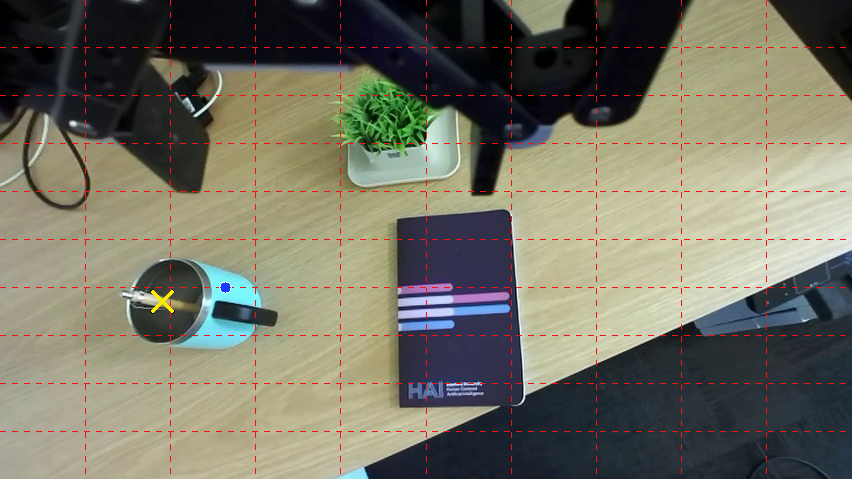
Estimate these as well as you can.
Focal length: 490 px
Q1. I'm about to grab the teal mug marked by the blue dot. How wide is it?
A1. 9.2 centimeters

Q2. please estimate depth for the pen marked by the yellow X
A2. 50.5 centimeters

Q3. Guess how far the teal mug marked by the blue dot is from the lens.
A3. 52.0 centimeters

